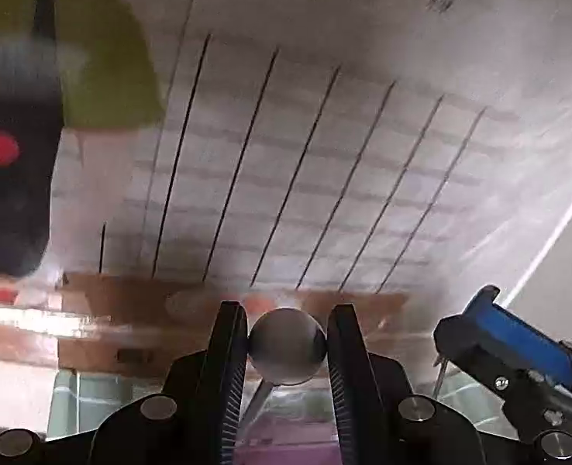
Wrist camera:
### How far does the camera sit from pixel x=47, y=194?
11.3 in

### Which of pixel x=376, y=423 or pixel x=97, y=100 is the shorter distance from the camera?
pixel x=376, y=423

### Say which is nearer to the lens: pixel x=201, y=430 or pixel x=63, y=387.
pixel x=201, y=430

